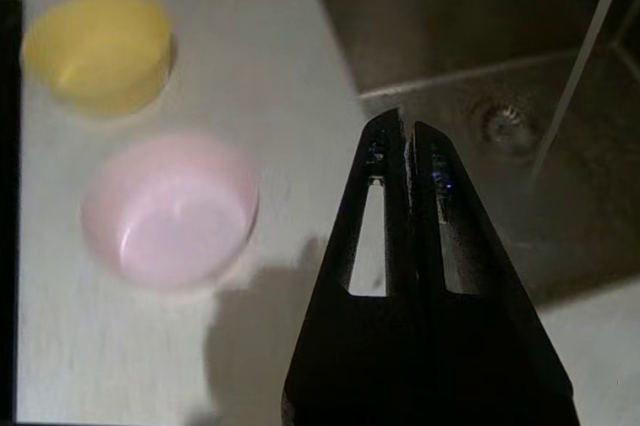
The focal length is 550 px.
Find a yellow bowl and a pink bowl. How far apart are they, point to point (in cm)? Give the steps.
Yellow bowl: at (96, 43), depth: about 50.3 cm
Pink bowl: at (167, 210), depth: about 42.0 cm
Difference in the image plane: about 17.1 cm
Depth difference = 50.3 - 42.0 = 8.3 cm
Total distance = sqrt(difference in the image plane^2 + depth difference^2) = sqrt(17.1^2 + 8.3^2) = 19.0 cm
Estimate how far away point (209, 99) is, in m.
0.488
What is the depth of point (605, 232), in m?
0.684
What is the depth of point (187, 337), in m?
0.371
